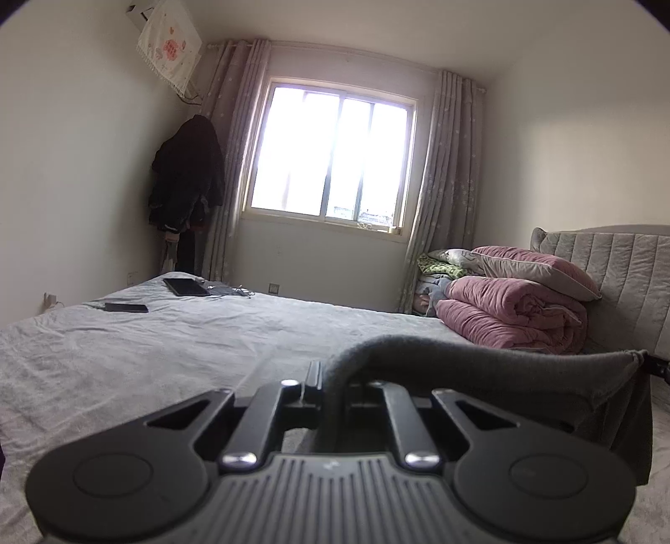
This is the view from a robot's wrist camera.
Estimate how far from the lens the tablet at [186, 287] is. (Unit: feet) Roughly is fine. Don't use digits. five feet
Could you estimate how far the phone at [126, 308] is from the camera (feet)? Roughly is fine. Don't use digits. three feet
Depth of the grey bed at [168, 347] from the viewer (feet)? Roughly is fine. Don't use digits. two feet
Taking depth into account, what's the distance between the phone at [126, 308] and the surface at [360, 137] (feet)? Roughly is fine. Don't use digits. eight feet
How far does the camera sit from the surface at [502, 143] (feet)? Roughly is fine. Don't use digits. seven feet
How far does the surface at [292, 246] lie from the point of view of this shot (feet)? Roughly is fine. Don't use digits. nine feet
